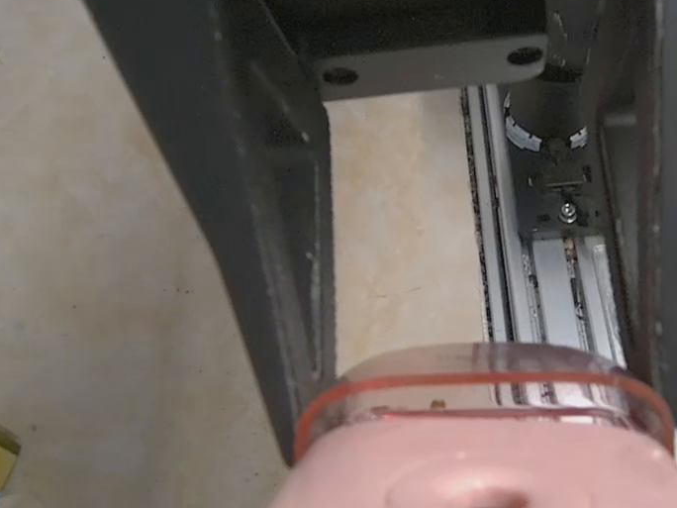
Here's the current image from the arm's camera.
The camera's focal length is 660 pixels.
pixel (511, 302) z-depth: 0.43 m
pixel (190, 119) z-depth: 0.10 m
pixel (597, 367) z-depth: 0.09 m
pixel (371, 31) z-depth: 0.13 m
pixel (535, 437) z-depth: 0.07 m
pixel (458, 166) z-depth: 0.49 m
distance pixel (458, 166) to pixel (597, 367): 0.41 m
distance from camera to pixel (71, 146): 0.56 m
